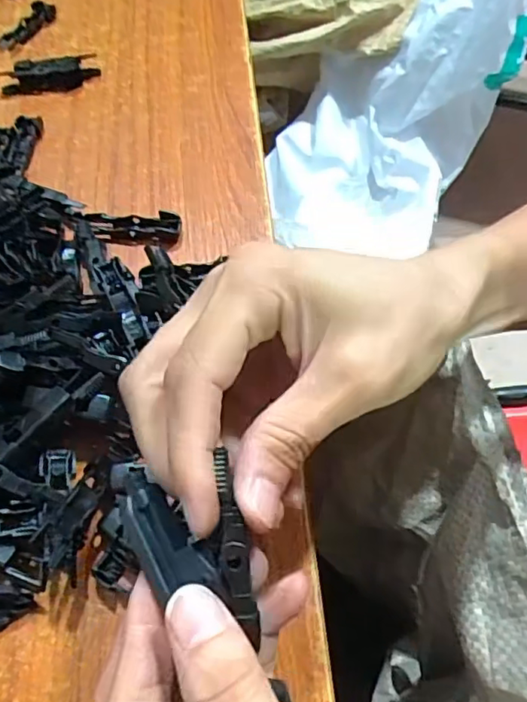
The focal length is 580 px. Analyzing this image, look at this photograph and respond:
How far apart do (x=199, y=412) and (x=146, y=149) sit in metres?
0.255

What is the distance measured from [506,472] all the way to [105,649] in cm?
19.5

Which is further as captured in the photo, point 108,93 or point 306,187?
point 306,187

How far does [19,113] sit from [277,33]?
2.644 feet

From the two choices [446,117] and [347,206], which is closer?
[446,117]

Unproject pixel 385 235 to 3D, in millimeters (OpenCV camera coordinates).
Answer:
(215, -203, 1029)

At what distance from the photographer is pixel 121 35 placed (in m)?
0.420

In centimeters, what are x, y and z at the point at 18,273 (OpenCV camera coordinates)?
(-11.6, -3.6, 27.3)

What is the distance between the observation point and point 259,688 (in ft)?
0.432

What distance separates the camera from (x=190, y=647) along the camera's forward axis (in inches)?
5.51

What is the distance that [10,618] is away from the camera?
0.224 m

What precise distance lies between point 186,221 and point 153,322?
0.077 meters

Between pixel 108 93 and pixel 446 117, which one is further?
pixel 446 117

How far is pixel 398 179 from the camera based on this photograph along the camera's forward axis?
1.003 metres

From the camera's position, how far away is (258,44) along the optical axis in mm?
1047

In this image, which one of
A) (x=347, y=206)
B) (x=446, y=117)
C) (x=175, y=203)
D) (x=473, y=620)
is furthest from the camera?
(x=347, y=206)

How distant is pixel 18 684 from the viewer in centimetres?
21.6

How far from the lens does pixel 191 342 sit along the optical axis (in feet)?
0.515

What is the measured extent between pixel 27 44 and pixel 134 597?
40.8 centimetres

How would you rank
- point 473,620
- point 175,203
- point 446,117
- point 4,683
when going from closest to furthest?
point 4,683
point 473,620
point 175,203
point 446,117

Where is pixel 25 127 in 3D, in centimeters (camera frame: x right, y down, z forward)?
(-15.0, -14.0, 36.4)

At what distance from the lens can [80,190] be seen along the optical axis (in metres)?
0.344

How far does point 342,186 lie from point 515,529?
0.933 m
